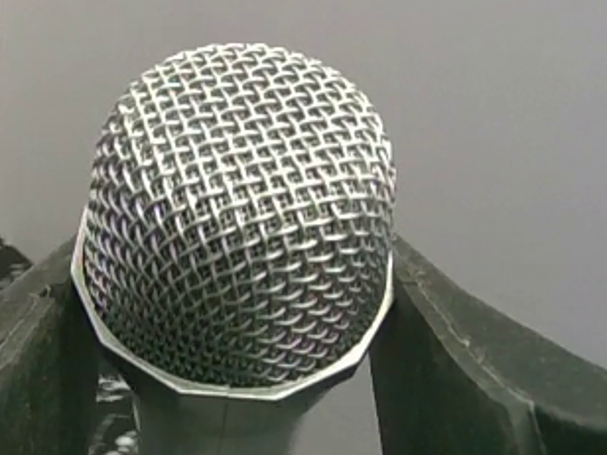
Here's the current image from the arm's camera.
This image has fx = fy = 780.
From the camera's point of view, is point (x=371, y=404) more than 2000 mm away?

nope

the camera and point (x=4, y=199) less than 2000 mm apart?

yep

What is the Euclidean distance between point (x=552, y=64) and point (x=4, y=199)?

approx. 720 mm

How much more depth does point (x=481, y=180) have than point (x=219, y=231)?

approx. 521 mm

